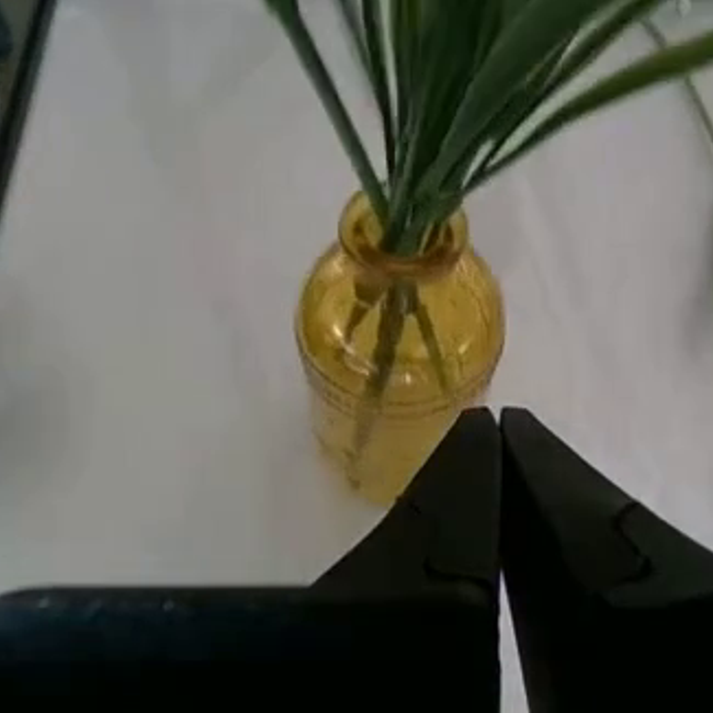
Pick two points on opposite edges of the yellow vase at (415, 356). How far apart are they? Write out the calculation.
Physical size ~ 6.0 cm
Endpoints: (302, 295), (481, 392)
Apparent size = sqrt((481 - 302)**2 + (392 - 295)**2) = 204 px
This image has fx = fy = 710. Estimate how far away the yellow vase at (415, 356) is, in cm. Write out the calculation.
Distance = focal length * physical size / apparent size = 710 * 6.0 / 204 = 20.9 cm
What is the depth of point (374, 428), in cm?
21.9
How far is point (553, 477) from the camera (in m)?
0.080
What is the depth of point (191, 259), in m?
0.330
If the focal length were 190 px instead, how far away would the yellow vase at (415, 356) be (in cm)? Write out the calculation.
Distance = focal length * physical size / apparent size = 190 * 6.0 / 204 = 5.6 cm
